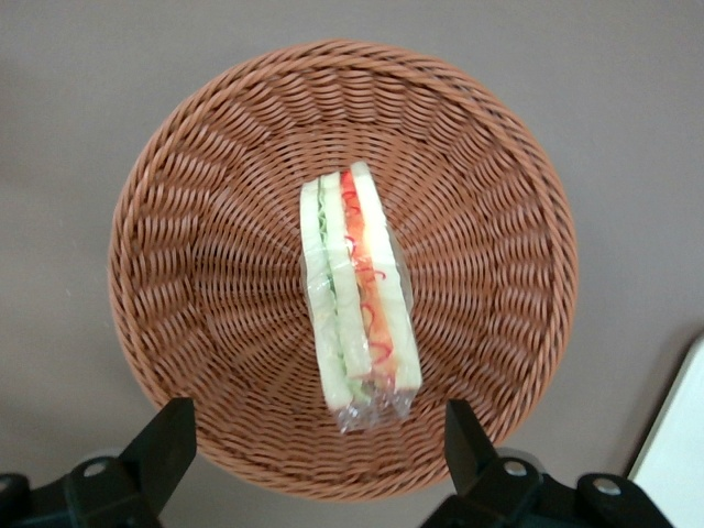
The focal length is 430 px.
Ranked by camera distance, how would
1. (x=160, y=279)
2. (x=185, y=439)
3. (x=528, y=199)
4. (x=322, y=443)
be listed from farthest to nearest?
(x=322, y=443) > (x=160, y=279) > (x=528, y=199) > (x=185, y=439)

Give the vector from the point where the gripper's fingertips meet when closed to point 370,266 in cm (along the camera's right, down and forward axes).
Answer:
(2.0, -5.4, 6.0)

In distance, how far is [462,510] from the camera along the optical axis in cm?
8.3

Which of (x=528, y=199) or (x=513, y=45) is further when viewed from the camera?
(x=513, y=45)

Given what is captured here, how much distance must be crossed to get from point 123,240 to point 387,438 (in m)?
0.223

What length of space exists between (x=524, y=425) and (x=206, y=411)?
0.244 metres

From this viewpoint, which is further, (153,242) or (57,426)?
(57,426)

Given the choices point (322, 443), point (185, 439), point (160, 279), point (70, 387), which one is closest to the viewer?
point (185, 439)

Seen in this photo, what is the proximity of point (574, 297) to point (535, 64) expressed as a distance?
16.4 cm

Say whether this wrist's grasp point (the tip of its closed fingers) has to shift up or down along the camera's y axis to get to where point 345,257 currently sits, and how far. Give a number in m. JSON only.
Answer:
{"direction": "up", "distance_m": 0.059}

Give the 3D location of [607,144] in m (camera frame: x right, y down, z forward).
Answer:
(0.181, -0.090, 0.304)

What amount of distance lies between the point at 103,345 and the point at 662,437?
444mm

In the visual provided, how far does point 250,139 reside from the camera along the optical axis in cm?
28.5

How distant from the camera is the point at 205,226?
0.302 metres

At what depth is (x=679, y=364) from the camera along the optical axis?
33.1 cm

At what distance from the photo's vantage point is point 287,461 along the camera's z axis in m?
0.296

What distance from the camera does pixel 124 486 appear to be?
99 mm

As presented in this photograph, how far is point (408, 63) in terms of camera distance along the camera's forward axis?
0.242m

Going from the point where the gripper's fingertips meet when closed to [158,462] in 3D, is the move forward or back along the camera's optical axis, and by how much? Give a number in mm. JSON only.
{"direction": "back", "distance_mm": 43}

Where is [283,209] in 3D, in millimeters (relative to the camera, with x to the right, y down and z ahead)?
(-50, -42, 298)

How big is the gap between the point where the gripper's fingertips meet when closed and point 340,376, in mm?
35

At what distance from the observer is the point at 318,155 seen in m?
0.292

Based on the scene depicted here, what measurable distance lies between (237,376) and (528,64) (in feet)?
1.010

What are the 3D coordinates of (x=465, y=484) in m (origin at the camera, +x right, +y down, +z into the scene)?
(0.031, 0.060, 0.118)

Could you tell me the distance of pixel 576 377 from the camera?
0.333 metres

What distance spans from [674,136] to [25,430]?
21.32 inches

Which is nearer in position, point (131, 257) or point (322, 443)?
point (131, 257)
